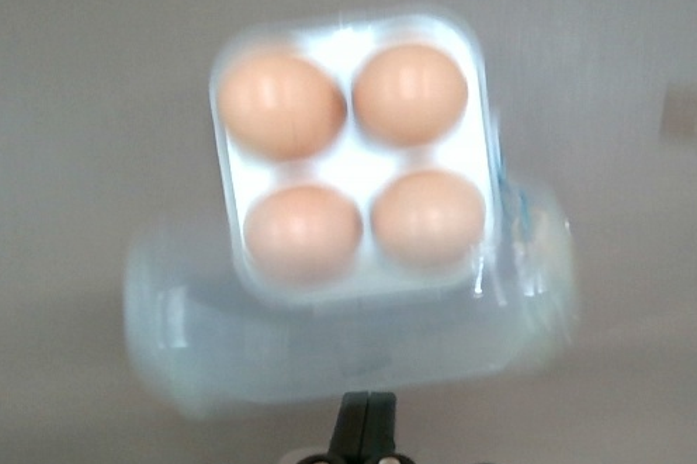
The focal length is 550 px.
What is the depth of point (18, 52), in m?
0.227
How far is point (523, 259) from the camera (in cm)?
23.3
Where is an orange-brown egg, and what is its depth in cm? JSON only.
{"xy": [281, 107], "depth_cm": 18.9}
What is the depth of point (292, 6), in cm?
22.7
